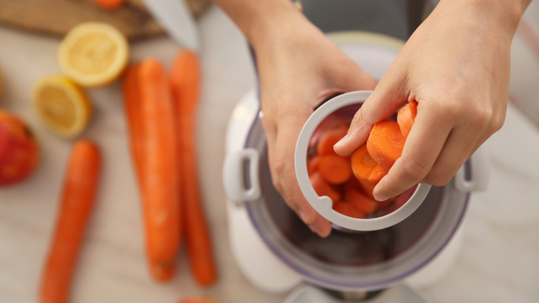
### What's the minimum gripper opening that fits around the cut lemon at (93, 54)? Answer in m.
Maybe 0.058 m.

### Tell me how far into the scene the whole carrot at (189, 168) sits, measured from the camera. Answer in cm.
It's 38.6 cm away.

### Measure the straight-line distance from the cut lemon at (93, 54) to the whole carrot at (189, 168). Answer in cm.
Close to 12.2 cm.

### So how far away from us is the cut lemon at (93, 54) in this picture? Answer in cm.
38.4 cm from the camera.

